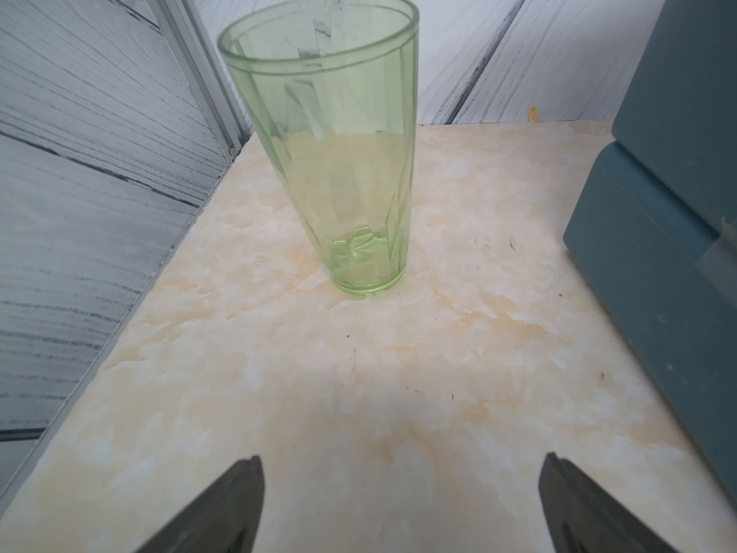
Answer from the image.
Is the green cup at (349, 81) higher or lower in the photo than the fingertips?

higher

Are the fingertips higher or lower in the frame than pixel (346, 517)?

higher

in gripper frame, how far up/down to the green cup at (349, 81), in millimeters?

101 millimeters up

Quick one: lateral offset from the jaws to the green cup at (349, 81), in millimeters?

15 millimeters left

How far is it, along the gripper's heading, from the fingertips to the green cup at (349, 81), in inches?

~2.8 inches

